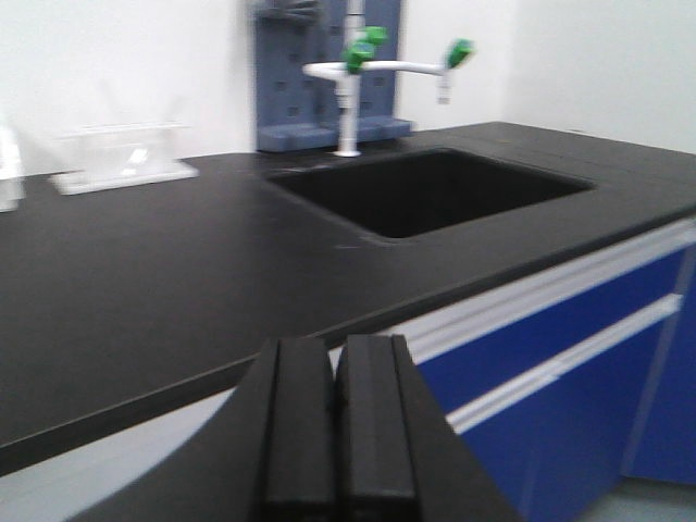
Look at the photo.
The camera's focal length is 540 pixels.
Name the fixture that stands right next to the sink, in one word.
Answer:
Tap
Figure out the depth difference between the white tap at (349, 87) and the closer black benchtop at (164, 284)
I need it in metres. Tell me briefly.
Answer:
Just about 0.374m.
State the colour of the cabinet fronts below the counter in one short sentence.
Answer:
The cabinet fronts are blue.
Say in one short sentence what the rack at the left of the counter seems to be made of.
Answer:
It seems to be made of clear plastic.
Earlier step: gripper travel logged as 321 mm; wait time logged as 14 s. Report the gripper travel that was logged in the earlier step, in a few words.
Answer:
321 mm
